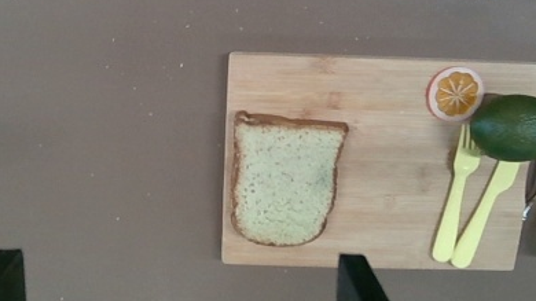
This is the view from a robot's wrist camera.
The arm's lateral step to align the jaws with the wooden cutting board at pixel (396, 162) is 201 millimeters right.
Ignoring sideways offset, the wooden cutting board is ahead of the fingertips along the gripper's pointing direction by 390 millimeters.
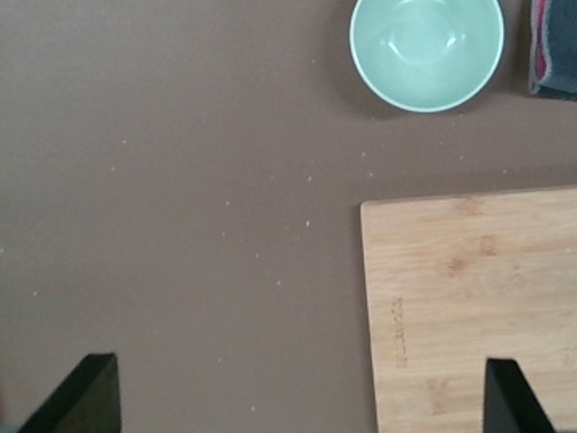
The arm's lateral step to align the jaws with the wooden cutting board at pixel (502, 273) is 151 millimeters right.
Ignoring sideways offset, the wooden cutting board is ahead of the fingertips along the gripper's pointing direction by 377 millimeters.
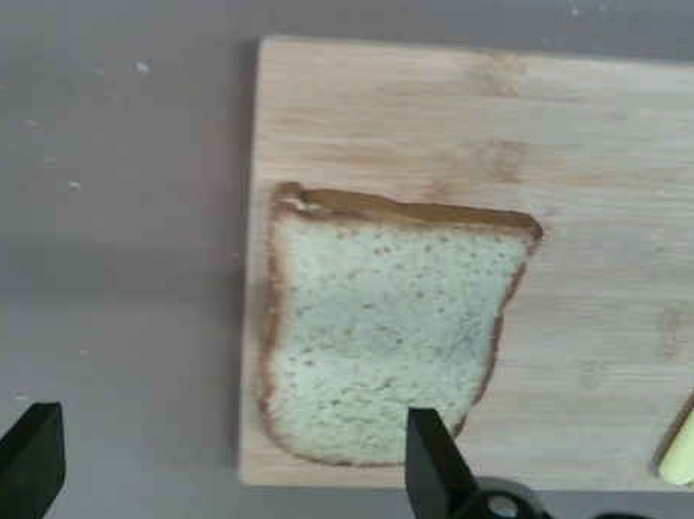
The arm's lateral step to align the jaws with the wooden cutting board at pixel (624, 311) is 181 millimeters right.
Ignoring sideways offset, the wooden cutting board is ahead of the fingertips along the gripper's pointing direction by 119 millimeters.
